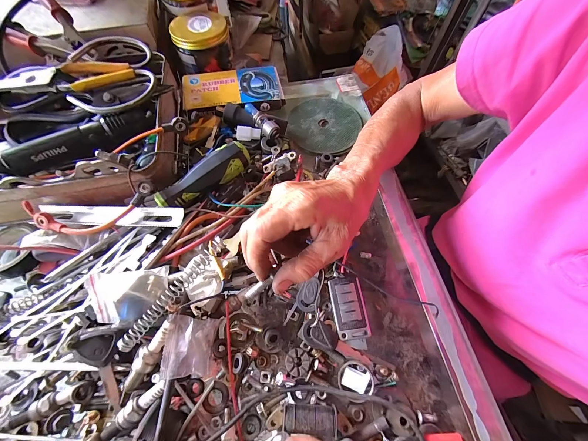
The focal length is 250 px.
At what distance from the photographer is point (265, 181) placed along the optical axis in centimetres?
28.1

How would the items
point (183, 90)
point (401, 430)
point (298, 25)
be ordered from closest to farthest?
point (401, 430), point (183, 90), point (298, 25)

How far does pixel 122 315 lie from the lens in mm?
220

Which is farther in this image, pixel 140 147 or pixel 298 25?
pixel 298 25

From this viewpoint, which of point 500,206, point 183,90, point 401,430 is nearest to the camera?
point 401,430

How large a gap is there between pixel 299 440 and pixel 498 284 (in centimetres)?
24.3

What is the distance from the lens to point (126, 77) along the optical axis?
0.289m

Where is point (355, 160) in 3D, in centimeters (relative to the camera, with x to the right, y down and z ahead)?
(6.3, -6.2, 26.0)

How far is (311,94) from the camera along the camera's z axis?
0.387m

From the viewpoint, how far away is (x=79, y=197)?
10.61 inches

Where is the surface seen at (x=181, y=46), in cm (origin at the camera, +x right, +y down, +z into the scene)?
(-16.2, -25.0, 36.1)

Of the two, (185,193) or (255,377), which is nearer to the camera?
(255,377)

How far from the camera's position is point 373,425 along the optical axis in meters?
0.209

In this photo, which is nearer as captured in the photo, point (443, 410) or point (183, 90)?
point (443, 410)

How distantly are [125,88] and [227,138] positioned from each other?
4.89 inches

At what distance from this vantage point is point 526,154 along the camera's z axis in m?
0.216

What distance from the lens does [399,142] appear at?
30.5 centimetres

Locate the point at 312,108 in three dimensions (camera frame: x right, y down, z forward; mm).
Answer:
(28, -165, 368)

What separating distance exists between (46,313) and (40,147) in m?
0.165

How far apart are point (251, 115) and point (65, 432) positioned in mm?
359

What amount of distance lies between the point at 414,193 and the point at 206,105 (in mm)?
1118

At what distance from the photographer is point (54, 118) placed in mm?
288

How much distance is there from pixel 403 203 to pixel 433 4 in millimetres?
1242
